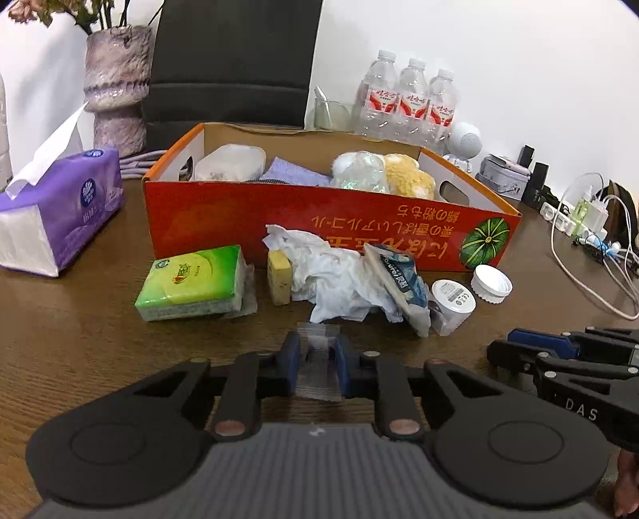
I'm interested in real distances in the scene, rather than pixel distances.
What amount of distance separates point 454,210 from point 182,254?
21.4 centimetres

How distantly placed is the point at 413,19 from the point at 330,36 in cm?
17.4

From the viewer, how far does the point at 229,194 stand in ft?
0.594

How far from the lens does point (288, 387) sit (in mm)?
91

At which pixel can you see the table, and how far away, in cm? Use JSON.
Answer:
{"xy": [80, 339], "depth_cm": 14.0}

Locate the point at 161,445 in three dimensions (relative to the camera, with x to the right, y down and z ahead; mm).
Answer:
(-33, 37, 48)

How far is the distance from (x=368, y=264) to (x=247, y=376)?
0.412 ft

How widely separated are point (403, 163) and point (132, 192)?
344 millimetres

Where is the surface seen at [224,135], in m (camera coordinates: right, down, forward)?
(-0.125, -0.175, 0.355)

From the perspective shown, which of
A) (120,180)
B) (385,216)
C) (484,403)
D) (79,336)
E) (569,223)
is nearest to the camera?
(484,403)

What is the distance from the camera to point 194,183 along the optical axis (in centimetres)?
17.1

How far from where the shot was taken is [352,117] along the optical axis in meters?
0.513

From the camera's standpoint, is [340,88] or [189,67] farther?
[340,88]

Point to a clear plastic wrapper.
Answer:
[318,369]

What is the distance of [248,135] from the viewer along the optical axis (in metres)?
0.362

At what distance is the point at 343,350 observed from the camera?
4.43 inches

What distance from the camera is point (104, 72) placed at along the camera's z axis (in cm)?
30.3

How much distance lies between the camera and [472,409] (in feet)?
0.199

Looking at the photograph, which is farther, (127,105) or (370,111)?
(370,111)
